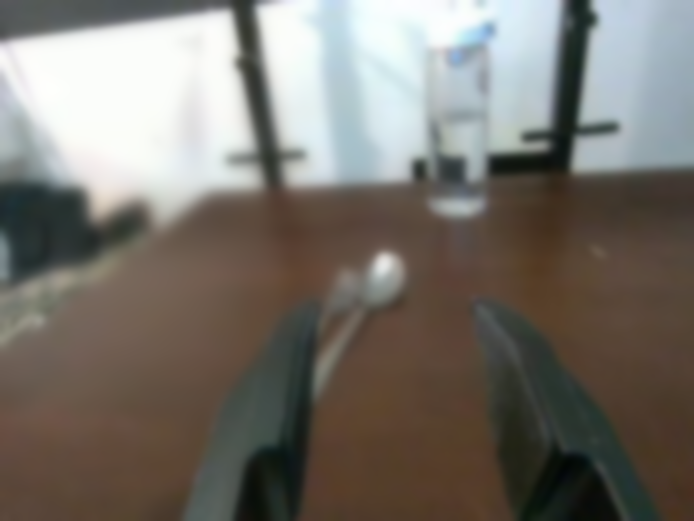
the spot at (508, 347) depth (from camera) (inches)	3.4
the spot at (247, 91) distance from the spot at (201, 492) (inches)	51.5
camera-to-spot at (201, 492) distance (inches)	2.4
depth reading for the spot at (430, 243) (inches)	18.5
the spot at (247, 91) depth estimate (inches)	49.0
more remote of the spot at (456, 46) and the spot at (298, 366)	spot at (456, 46)
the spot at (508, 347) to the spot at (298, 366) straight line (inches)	1.6
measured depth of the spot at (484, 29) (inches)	17.0
